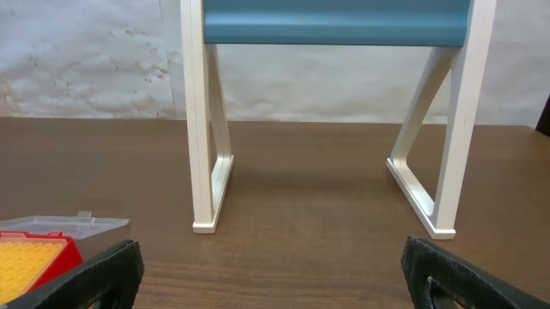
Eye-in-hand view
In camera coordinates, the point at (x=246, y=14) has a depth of 27.9 cm.
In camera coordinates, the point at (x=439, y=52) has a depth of 31.8 cm.
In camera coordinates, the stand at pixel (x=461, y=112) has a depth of 29.0 cm.
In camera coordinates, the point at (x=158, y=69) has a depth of 59.1 cm.
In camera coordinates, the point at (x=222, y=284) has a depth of 28.5 cm.
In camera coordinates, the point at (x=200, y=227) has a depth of 34.0 cm.
